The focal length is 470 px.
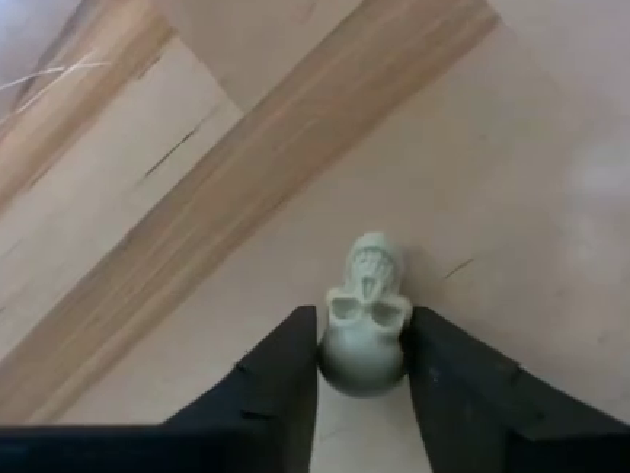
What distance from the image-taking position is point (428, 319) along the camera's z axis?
9.7cm

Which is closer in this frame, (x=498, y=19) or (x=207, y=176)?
(x=498, y=19)

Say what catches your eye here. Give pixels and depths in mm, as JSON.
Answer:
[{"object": "tan-grey skull", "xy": [364, 329], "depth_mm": 89}]

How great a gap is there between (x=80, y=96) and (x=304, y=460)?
0.320 ft

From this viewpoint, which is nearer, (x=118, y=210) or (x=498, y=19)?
(x=498, y=19)

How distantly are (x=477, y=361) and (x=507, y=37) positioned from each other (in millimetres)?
61

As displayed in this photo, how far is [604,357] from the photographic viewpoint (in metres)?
0.097

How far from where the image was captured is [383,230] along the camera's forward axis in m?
0.104

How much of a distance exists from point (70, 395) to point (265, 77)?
10.4 cm

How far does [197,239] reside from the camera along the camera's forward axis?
4.53 inches

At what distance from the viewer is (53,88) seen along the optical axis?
117 mm

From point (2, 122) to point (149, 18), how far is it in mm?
50

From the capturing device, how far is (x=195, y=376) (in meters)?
0.123

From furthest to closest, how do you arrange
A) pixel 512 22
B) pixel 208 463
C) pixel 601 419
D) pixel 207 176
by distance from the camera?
1. pixel 207 176
2. pixel 512 22
3. pixel 601 419
4. pixel 208 463

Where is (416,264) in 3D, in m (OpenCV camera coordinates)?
(0.022, 0.006, 0.103)

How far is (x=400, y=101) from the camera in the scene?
0.098 m

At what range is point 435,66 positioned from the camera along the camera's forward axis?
9.5 centimetres

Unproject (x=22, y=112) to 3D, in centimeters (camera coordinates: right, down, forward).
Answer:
(-7.4, -3.1, 12.0)
